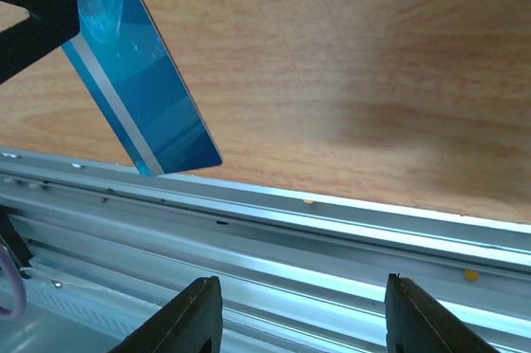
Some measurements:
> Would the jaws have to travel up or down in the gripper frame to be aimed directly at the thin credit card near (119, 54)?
up
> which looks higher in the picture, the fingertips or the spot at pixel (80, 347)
the fingertips
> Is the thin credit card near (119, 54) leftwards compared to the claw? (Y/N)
Y
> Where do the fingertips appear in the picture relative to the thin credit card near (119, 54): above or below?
below
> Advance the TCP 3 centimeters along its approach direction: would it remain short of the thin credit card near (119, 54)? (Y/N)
Y
